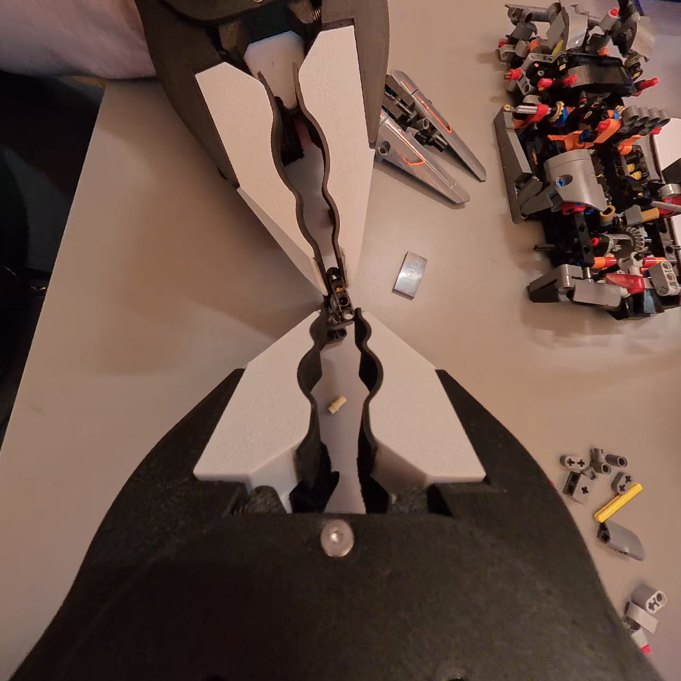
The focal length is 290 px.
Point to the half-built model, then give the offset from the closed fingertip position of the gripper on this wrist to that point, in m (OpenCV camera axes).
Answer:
[604, 184], offset (0.181, -0.092, 0.044)

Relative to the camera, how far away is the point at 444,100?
9.62 inches

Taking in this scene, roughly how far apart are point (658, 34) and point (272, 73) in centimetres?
44.3

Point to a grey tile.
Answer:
(409,275)

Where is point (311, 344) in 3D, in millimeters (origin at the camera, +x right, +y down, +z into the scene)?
(-11, 1, 105)

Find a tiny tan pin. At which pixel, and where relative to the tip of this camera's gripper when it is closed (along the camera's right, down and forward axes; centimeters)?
(337, 404), offset (-0.2, 5.4, 2.3)

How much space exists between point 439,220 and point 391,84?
0.352ft

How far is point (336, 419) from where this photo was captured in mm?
179

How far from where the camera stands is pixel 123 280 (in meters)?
0.18

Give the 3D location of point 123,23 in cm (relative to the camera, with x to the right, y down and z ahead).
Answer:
(-13.0, -19.0, 17.1)

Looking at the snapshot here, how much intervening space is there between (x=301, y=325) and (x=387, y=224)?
135mm

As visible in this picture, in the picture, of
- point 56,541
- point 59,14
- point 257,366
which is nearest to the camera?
point 257,366

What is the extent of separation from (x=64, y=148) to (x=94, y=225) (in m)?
0.15

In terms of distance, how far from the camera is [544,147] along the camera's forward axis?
23.0 cm

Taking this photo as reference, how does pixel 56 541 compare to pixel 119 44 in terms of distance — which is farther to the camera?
pixel 119 44

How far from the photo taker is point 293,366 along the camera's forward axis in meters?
0.09

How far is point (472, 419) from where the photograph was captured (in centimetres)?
7.7

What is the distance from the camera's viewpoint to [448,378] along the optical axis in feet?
0.30

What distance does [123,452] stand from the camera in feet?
0.53
